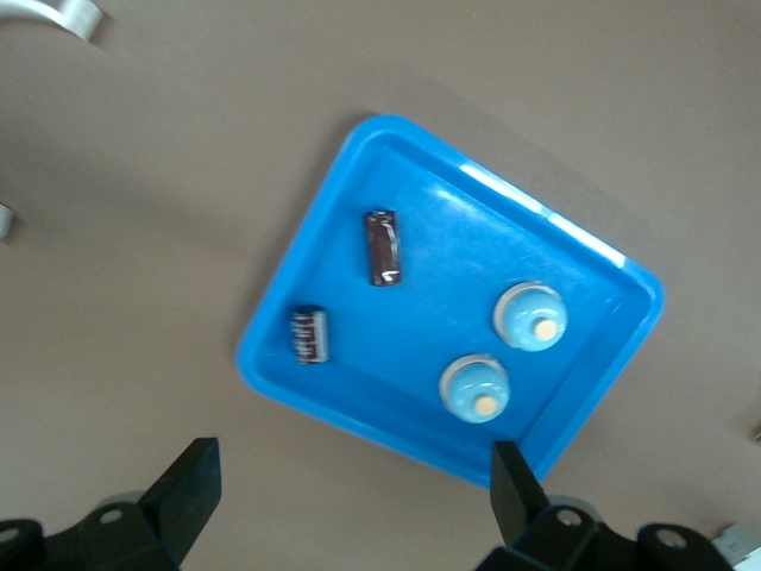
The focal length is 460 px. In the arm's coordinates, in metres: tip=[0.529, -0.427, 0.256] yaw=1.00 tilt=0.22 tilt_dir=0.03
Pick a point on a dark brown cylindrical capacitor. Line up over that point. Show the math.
Dark brown cylindrical capacitor: pixel (382, 220)
Going straight down, the gripper lands at: (335, 283)
Gap right in the picture ~ 0.039 m
Gap up in the picture ~ 0.058 m
Picture right, in the arm's axes = (cos(yaw), sin(yaw)) = (cos(1.00), sin(1.00)) = (0.540, 0.841)
Picture up, in the arm's axes = (-sin(yaw), cos(yaw)) = (-0.841, 0.540)
Move = gap right * picture right + gap up * picture up = 0.039 * (0.540, 0.841) + 0.058 * (-0.841, 0.540) = (-0.028, 0.064) m
Goal = tip + move = (0.529, -0.427) + (-0.028, 0.064) = (0.501, -0.363) m
Length of the move = sqrt((-0.028)**2 + 0.064**2) = 0.070 m
Lined up before moving (within 0.02 m)? 0.070 >= 0.02, so no
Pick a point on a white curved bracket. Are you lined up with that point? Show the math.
White curved bracket: pixel (75, 23)
Going straight down, the gripper lands at: (335, 283)
Gap right in the picture ~ -0.175 m
Gap up in the picture ~ 0.204 m
Picture right, in the arm's axes = (cos(yaw), sin(yaw)) = (cos(1.00), sin(1.00)) = (0.540, 0.841)
Picture up, in the arm's axes = (-sin(yaw), cos(yaw)) = (-0.841, 0.540)
Move = gap right * picture right + gap up * picture up = -0.175 * (0.540, 0.841) + 0.204 * (-0.841, 0.540) = (-0.266, -0.037) m
Goal = tip + move = (0.529, -0.427) + (-0.266, -0.037) = (0.263, -0.464) m
Length of the move = sqrt((-0.266)**2 + (-0.037)**2) = 0.269 m
Lined up (within 0.02 m)? 0.269 >= 0.02, so no
